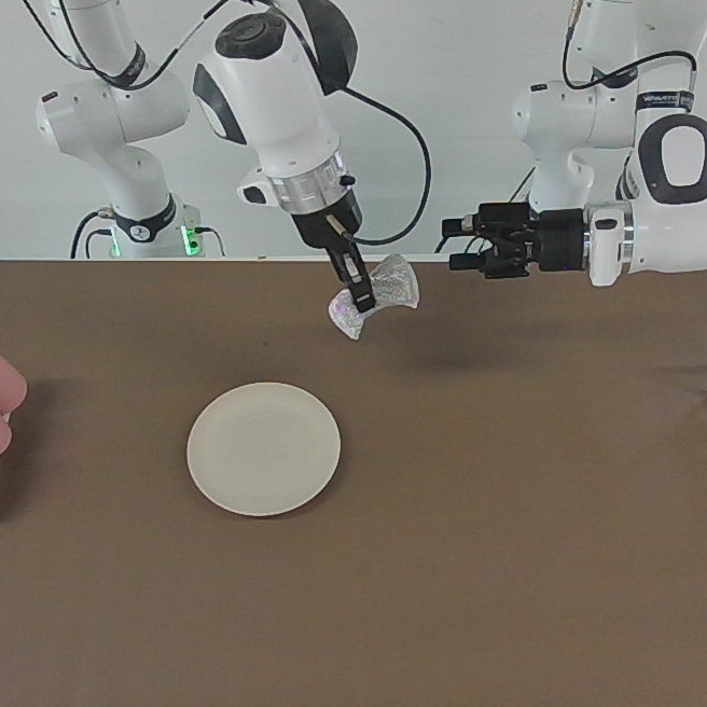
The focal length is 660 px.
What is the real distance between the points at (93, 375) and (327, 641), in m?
0.57
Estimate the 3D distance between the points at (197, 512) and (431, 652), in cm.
37.4
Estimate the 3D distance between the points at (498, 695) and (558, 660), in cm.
9.4
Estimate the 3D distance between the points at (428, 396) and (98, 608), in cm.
57.1
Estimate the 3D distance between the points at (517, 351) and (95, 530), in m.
0.72
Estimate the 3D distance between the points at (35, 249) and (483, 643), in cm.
177.7
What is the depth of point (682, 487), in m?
0.98
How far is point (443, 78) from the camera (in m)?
1.62
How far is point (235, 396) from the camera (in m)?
1.04
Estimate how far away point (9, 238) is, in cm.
194.8
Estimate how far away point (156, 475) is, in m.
0.98
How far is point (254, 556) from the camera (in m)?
0.91
